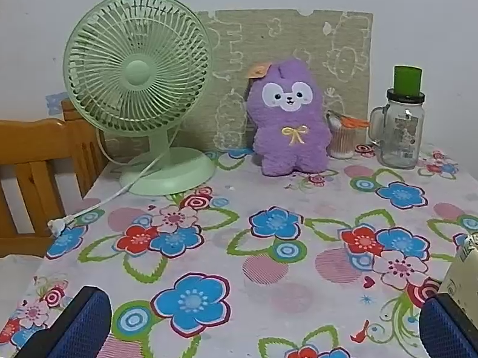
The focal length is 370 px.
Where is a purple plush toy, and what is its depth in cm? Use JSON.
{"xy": [284, 103], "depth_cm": 64.4}
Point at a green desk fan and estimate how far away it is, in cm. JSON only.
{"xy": [139, 54], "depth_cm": 46.1}
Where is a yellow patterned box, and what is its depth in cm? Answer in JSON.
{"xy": [472, 283], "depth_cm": 27.9}
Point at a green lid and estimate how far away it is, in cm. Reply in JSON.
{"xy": [405, 76], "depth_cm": 61.0}
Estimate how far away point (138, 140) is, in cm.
75.3
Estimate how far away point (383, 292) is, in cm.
38.4
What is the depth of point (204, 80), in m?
0.53
